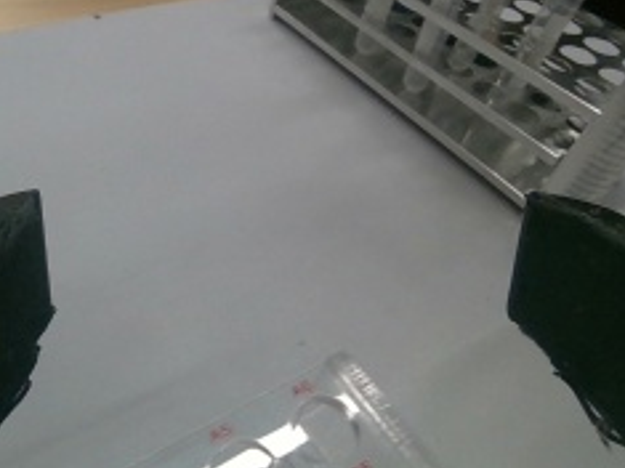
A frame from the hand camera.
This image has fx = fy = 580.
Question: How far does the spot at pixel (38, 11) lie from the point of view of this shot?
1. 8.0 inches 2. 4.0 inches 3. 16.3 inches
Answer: 3. 16.3 inches

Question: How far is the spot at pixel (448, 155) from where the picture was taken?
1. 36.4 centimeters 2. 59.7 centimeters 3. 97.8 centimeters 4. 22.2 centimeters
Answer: 1. 36.4 centimeters

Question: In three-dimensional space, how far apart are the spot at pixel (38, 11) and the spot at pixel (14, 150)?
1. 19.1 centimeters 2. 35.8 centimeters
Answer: 1. 19.1 centimeters

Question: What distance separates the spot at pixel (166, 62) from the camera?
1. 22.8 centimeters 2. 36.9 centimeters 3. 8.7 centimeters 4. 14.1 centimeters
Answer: 2. 36.9 centimeters

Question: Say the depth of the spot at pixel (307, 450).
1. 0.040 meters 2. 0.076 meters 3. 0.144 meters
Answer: 3. 0.144 meters

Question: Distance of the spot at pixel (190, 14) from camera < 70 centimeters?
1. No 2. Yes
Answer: 2. Yes

